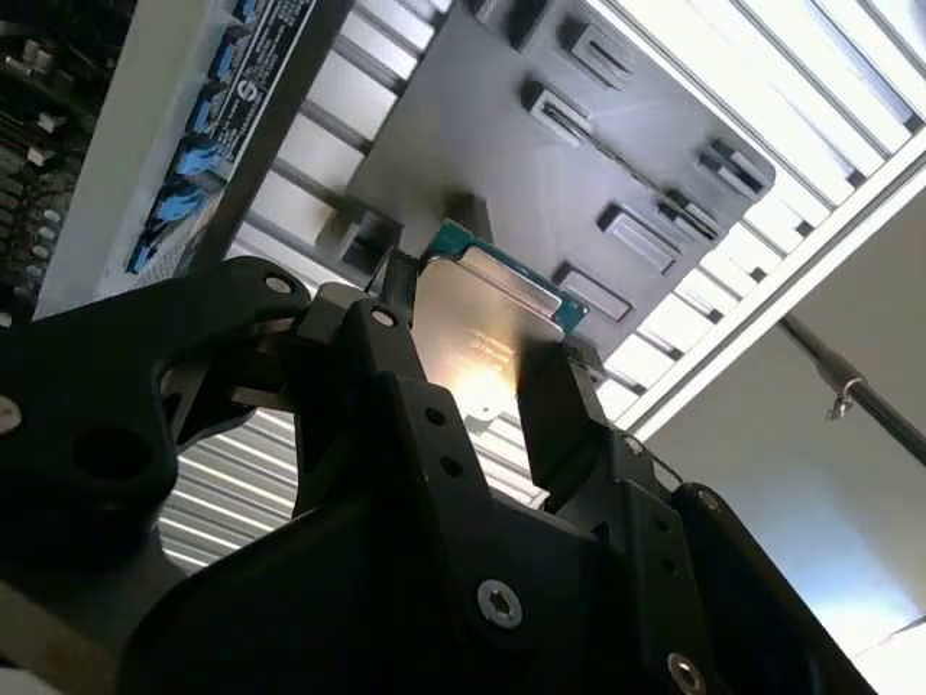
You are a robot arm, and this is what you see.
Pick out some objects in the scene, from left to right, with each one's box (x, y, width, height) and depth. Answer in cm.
white slatted rack: [162, 0, 764, 570]; 33.6 cm
gray plastic tray: [349, 0, 425, 356]; 32.7 cm
metal rod: [781, 314, 145, 151]; 55.3 cm

